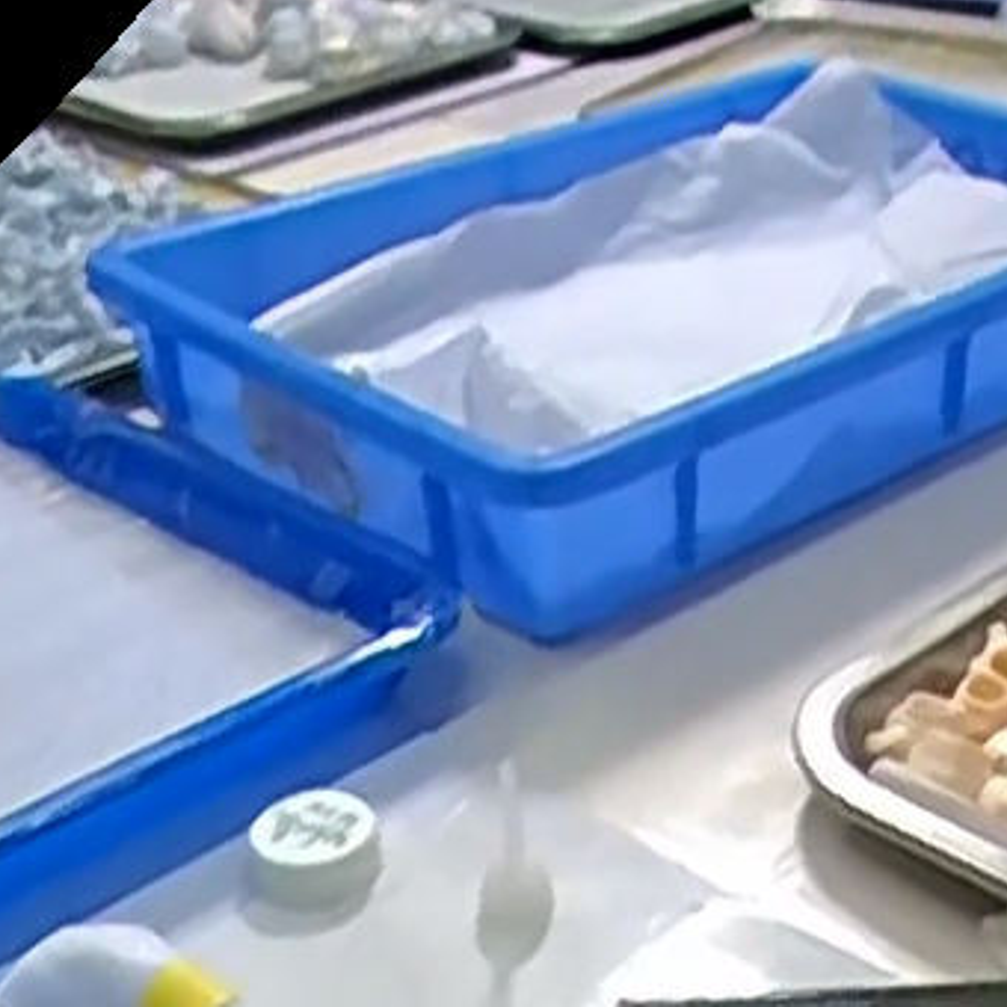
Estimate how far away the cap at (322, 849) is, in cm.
43.8
